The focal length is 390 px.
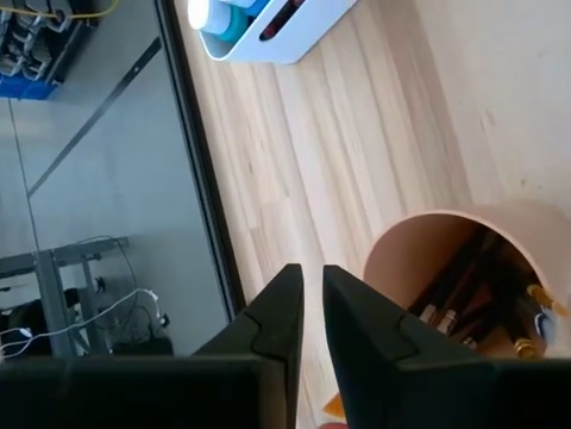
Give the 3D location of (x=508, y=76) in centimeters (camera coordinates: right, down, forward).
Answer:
(13.9, -8.6, 24.1)

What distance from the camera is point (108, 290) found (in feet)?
9.449

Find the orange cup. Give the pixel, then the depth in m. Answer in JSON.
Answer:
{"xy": [466, 286], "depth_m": 0.183}

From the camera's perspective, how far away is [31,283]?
225.3cm

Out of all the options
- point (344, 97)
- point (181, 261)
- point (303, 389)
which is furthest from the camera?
point (181, 261)

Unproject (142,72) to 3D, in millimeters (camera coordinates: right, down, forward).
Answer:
(-826, -818, 2200)

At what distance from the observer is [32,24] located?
7.704 feet

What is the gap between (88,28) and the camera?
2555mm

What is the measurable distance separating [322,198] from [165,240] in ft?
6.647

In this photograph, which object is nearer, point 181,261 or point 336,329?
point 336,329

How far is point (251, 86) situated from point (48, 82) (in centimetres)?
336.6

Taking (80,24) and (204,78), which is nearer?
(204,78)

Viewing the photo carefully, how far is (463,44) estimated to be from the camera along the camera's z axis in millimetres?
257

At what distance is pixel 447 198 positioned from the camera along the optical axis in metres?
0.275

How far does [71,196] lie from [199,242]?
184.2cm

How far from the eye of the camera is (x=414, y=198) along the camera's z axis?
0.292m

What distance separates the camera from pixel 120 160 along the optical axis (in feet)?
8.255

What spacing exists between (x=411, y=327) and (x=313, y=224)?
297 millimetres
